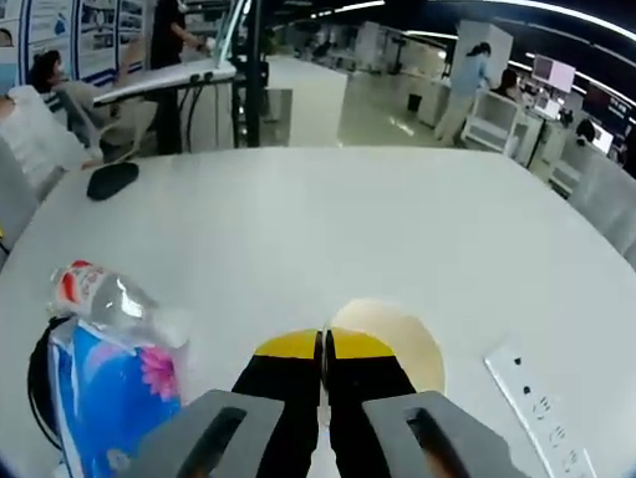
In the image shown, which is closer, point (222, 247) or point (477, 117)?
point (222, 247)

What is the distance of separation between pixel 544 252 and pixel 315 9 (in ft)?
17.295

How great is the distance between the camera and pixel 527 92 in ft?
6.545

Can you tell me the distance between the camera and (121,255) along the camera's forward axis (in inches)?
9.26

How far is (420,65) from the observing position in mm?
3801

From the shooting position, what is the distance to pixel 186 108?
4.776 ft

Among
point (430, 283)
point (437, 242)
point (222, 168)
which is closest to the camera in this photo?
point (430, 283)

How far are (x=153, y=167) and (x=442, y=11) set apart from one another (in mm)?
5529

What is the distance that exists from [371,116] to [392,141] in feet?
3.347

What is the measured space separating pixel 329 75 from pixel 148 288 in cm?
186.5

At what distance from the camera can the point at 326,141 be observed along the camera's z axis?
6.248 feet

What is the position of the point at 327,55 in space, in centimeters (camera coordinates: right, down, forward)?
(18.7, -344.1, 408.8)

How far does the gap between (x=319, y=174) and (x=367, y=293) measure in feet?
0.756

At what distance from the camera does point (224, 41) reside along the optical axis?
1.035ft

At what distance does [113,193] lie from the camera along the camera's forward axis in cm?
30.6

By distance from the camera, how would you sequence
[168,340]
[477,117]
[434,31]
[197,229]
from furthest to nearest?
[434,31] > [477,117] > [197,229] > [168,340]

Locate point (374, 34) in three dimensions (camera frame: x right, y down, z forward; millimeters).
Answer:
(1066, -3809, 3760)

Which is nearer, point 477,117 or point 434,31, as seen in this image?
point 477,117

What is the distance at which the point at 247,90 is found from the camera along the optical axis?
50.9 centimetres

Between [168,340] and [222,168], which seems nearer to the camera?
[168,340]

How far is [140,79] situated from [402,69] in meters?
5.096

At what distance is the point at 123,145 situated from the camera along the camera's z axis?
3.561ft

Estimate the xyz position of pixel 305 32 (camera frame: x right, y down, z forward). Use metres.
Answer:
(-0.240, -3.775, 3.764)
